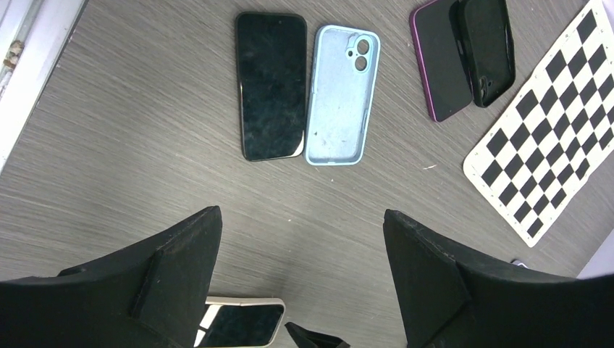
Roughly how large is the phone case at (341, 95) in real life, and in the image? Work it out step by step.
Real size ≈ 15.5 cm
Edges: (333, 165), (349, 28)
Apparent size = √((349 − 333)² + (165 − 28)²) = 138 px
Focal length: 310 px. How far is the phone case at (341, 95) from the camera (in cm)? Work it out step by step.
Depth = focal length × real size ÷ apparent size = 310 × 15.5 ÷ 138 = 34.8 cm
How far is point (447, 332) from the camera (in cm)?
8.1
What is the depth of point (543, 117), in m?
0.517
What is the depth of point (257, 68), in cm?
30.7
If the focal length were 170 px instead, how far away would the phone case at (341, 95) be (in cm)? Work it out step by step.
Depth = focal length × real size ÷ apparent size = 170 × 15.5 ÷ 138 = 19.1 cm
